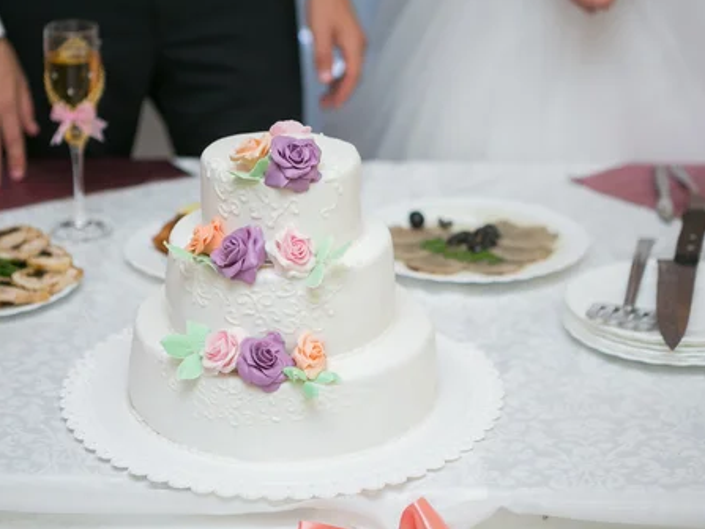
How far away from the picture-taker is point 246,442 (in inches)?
42.2

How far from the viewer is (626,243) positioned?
5.45ft

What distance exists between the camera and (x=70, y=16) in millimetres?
2026

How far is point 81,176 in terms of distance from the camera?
173 cm

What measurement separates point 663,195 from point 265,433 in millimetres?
989

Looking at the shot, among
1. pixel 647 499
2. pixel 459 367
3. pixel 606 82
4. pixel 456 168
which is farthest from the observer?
pixel 606 82

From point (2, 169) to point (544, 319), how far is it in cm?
105

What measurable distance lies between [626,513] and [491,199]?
32.0 inches

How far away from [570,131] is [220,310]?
1.63m

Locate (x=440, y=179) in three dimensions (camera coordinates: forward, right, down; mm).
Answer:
(1947, 154, -149)

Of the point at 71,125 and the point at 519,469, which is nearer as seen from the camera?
the point at 519,469

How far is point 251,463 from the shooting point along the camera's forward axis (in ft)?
3.53

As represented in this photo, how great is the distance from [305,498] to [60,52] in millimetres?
900

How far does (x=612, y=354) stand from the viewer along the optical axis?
1.30 m

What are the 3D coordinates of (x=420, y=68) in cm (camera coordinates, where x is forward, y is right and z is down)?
(261, 16, -46)

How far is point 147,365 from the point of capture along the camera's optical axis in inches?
44.3

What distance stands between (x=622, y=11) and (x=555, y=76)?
7.7 inches

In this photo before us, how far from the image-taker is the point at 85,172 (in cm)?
196

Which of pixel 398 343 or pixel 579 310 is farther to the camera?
pixel 579 310

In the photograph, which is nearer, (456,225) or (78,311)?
(78,311)

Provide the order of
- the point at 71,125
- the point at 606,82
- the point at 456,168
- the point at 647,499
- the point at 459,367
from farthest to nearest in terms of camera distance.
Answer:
the point at 606,82 > the point at 456,168 > the point at 71,125 > the point at 459,367 > the point at 647,499

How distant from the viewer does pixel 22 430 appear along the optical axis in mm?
1138

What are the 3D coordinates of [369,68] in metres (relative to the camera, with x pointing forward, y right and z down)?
(2.66, 0.04, -0.47)
